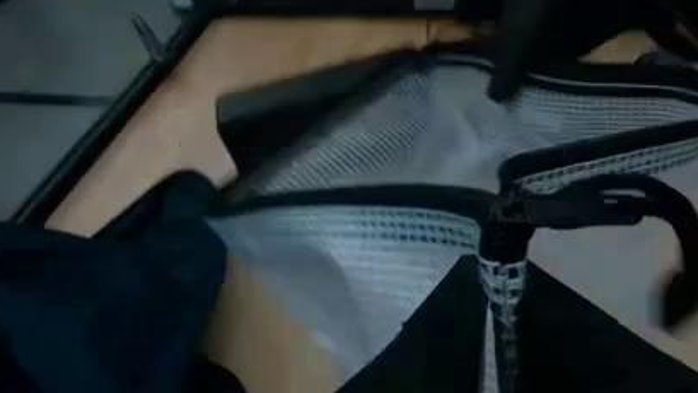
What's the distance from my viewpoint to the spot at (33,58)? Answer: 282.3cm
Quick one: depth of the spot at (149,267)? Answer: 39.5cm
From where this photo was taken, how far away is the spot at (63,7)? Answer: 314.1cm
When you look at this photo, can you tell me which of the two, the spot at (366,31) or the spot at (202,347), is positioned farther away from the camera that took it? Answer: the spot at (366,31)
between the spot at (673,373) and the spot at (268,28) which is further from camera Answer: the spot at (268,28)
